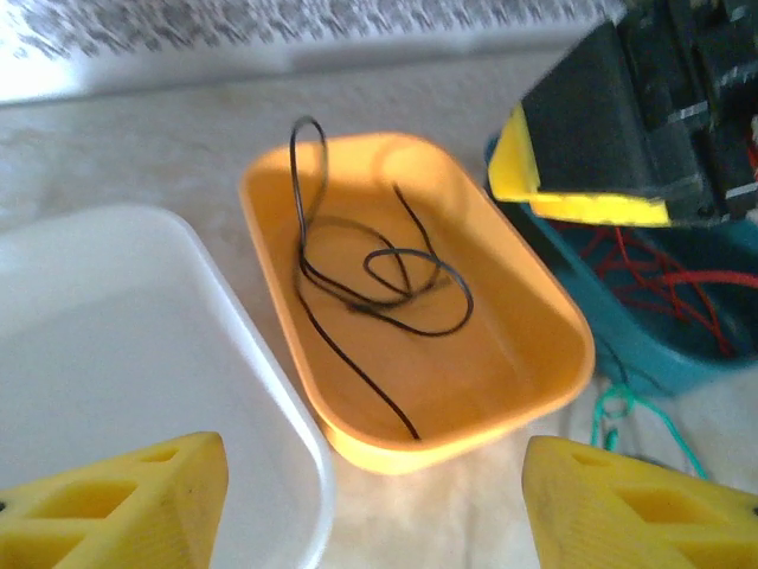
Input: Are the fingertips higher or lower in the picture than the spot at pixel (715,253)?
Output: lower
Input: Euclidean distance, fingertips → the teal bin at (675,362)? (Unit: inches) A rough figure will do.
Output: roughly 9 in
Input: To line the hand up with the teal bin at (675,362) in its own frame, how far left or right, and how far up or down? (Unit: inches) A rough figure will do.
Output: 7 in right / 3 in down
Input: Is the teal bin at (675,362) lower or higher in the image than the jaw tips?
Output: higher
